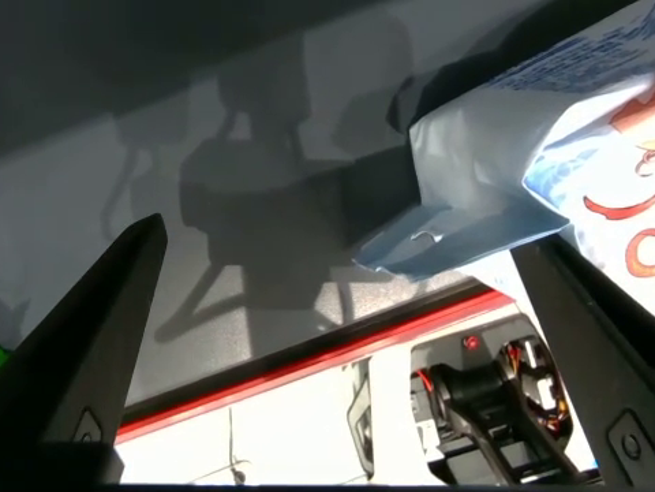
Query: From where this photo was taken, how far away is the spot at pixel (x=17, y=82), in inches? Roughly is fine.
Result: 7 in
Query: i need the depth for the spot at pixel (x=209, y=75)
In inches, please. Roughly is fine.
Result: 8 in
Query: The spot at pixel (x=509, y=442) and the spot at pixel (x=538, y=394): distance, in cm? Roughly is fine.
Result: 17 cm
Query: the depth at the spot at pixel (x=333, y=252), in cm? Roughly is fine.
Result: 20 cm
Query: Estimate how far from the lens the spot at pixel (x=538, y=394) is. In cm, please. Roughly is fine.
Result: 103 cm
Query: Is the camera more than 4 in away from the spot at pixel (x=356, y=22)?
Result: yes
